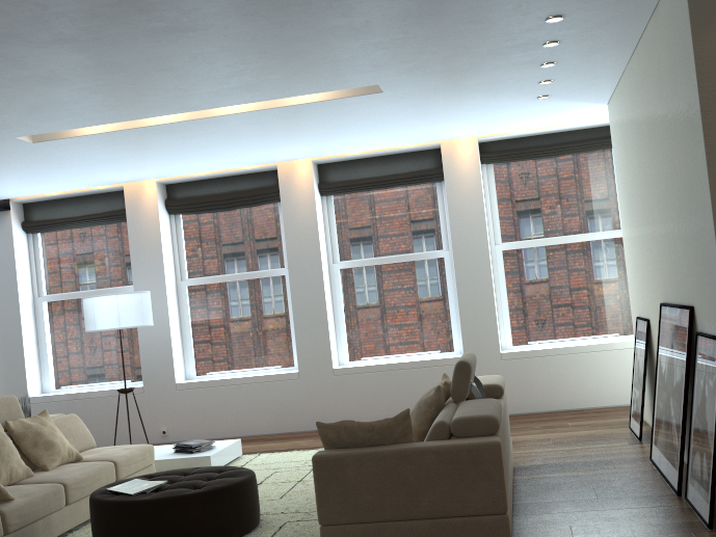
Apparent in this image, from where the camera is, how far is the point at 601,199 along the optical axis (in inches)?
398

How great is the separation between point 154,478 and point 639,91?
4.38 metres

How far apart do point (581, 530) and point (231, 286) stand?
6440 millimetres

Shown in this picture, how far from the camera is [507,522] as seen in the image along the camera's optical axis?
4708 mm

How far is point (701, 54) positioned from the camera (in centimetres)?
481

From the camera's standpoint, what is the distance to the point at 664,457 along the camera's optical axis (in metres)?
6.13

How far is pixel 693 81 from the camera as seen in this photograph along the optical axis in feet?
16.0

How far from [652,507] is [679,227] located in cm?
172

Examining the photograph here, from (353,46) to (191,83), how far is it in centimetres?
123

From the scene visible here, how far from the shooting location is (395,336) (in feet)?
34.2

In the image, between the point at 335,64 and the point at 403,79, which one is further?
the point at 403,79

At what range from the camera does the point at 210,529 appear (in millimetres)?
5429

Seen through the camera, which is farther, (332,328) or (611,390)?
(332,328)

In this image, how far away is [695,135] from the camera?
4.98 m

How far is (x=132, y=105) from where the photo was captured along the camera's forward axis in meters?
6.82

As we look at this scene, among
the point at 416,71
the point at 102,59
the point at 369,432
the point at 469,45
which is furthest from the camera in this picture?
the point at 416,71

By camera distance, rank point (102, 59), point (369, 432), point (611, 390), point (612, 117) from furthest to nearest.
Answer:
1. point (611, 390)
2. point (612, 117)
3. point (102, 59)
4. point (369, 432)

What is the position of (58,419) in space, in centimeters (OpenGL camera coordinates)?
(-245, -123, -753)

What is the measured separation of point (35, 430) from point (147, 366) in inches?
147

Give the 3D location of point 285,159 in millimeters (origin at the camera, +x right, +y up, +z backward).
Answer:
(-787, 1180, -9978)

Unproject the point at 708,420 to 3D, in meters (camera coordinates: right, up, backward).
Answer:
(1.90, -0.82, -5.00)

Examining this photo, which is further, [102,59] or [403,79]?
[403,79]

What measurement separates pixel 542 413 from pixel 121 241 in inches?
209
